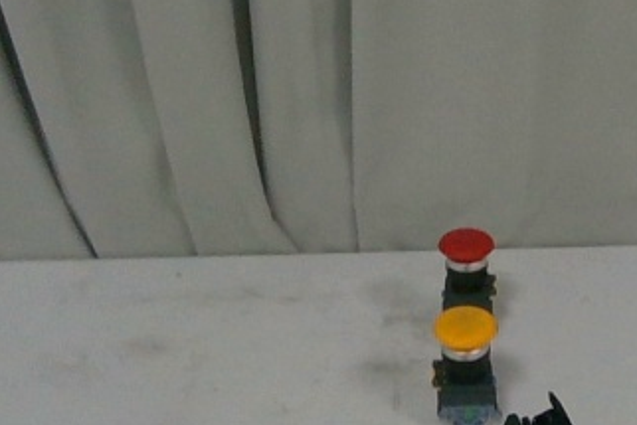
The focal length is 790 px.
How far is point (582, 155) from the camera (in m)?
0.60
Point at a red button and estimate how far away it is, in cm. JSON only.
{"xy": [463, 244], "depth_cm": 53.6}
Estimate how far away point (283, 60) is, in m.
0.55
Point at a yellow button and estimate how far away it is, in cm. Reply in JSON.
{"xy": [463, 327], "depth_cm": 45.6}
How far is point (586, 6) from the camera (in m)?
0.53
